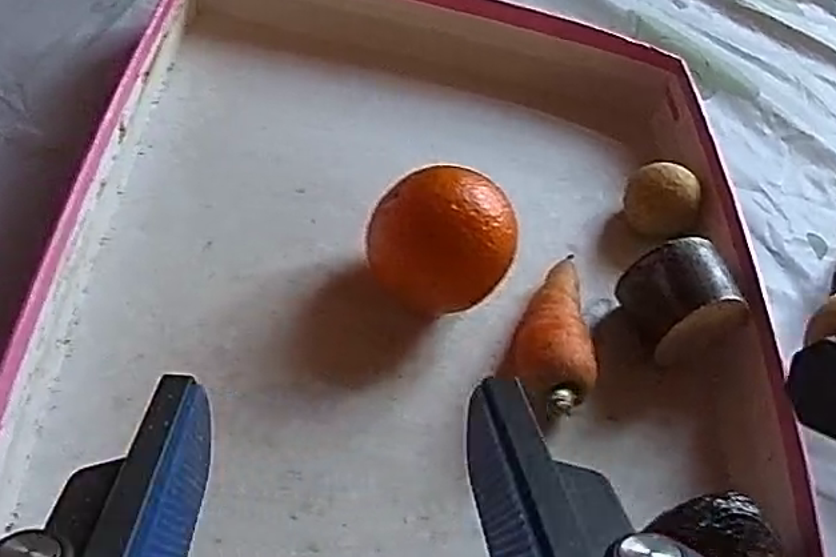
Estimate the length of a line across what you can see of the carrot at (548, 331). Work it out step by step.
Physical size: about 2.2 cm
Edge pixels: (519, 318), (597, 355)
Size in pixels = sqrt((597 - 519)^2 + (355 - 318)^2) = 86 px
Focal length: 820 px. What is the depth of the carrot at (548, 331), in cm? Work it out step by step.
Distance from the camera = focal length * physical size / size in pixels = 820 * 2.2 / 86 = 21.0 cm
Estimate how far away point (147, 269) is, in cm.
21.1
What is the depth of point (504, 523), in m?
0.093
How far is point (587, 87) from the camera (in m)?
0.295
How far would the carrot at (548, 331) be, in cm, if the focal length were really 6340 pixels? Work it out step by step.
Distance from the camera = focal length * physical size / size in pixels = 6340 * 2.2 / 86 = 162.2 cm
